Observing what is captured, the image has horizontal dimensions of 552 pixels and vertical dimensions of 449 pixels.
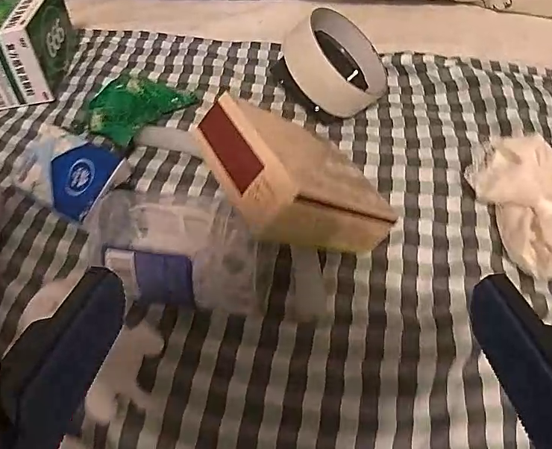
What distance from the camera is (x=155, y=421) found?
20.9cm

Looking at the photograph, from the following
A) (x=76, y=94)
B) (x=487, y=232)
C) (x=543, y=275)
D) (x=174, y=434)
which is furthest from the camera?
(x=76, y=94)

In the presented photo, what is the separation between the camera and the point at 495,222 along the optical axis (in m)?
0.268

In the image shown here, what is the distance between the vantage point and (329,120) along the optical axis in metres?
0.334

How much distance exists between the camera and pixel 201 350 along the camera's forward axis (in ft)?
0.768

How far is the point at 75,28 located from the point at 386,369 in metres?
0.418

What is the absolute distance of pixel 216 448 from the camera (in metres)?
0.203

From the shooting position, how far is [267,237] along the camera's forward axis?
0.199 metres

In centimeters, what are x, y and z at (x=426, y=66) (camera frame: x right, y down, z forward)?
(11.7, -12.0, 32.9)

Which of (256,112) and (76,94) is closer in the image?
(256,112)

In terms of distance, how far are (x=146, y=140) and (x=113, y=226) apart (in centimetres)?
11.4

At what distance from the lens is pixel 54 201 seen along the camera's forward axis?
0.878 ft

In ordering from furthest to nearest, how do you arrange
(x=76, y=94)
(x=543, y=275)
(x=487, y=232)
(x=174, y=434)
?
1. (x=76, y=94)
2. (x=487, y=232)
3. (x=543, y=275)
4. (x=174, y=434)

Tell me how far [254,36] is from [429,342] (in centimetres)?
30.8

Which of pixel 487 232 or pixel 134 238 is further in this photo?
pixel 487 232

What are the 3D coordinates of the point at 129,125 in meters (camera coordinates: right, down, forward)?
(-0.103, -0.066, 0.305)

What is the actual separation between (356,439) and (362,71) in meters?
0.251

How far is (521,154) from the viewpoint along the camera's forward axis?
0.824 ft

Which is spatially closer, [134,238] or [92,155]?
[134,238]

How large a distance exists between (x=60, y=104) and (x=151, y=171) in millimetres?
125

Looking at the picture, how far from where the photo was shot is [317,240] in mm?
222

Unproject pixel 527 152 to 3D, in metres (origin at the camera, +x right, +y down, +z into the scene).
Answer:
(0.154, -0.040, 0.250)

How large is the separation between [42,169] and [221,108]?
14.1 cm
